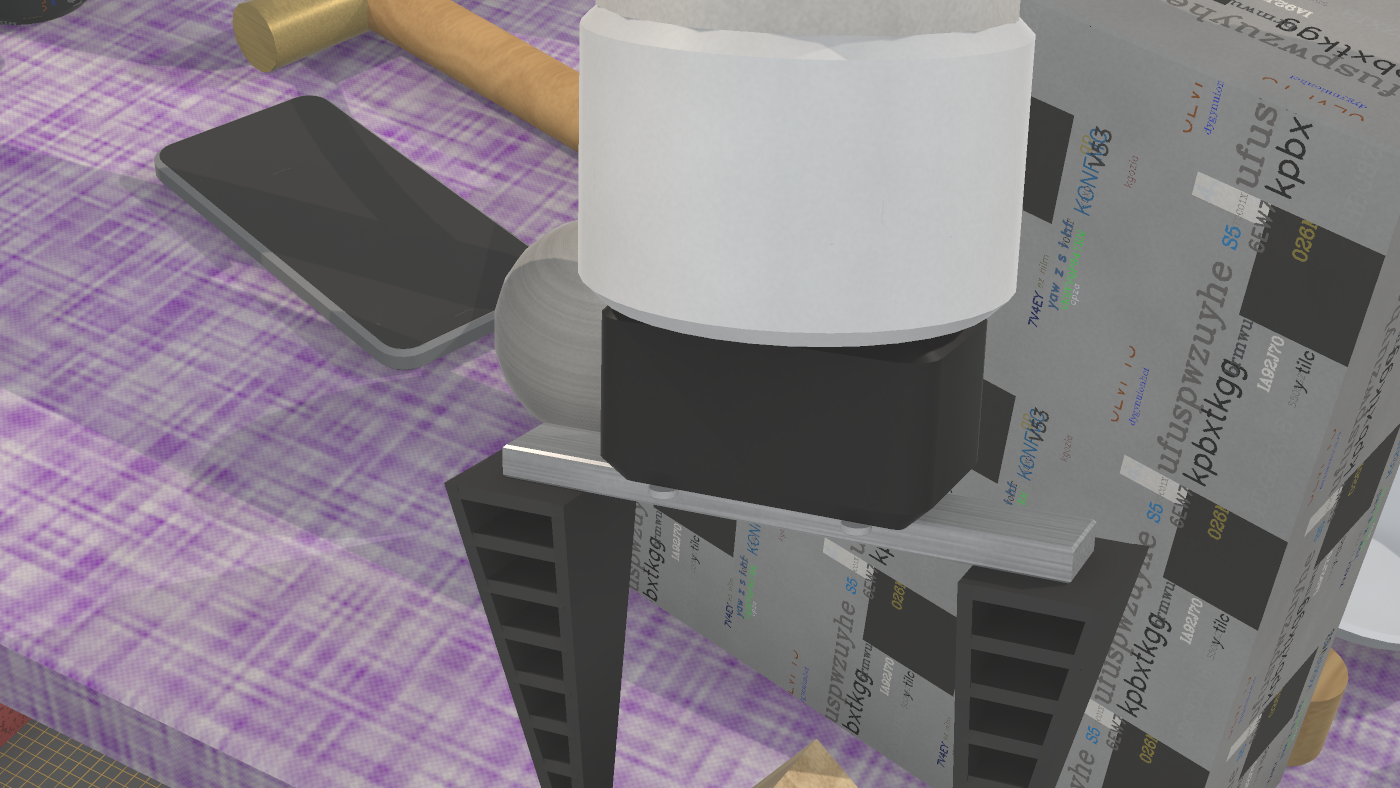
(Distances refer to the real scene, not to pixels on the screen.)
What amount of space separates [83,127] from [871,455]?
1.599ft

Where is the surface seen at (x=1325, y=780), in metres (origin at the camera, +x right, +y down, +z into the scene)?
(0.161, 0.100, 0.517)

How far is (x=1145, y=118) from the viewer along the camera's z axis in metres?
0.371

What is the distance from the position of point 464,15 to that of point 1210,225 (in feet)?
1.408

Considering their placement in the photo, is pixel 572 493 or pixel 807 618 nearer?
pixel 572 493

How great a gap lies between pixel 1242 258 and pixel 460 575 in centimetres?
26.0

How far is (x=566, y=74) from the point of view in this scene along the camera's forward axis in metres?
0.717

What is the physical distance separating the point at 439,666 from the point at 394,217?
197 millimetres

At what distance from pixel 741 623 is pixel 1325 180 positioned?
22.4 cm

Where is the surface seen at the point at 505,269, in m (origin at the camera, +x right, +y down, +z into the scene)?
(-0.063, -0.040, 0.653)

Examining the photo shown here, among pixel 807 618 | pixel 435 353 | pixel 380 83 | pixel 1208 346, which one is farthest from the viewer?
pixel 380 83

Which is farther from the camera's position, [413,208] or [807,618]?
[413,208]

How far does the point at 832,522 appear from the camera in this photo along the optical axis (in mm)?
328

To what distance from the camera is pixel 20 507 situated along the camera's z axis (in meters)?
0.566

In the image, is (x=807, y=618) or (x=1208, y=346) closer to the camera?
(x=1208, y=346)

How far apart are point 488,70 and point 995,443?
35.0cm

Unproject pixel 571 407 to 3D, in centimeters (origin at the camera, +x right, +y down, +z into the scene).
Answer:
(-3.6, 0.4, 56.8)

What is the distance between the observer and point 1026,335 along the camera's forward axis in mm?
415

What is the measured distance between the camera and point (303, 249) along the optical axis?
2.149 feet

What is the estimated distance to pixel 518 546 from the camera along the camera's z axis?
0.348 meters

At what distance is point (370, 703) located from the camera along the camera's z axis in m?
0.518

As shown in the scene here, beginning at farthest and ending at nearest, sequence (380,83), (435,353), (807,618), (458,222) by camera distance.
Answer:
(380,83), (458,222), (435,353), (807,618)

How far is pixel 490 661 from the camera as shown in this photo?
532mm
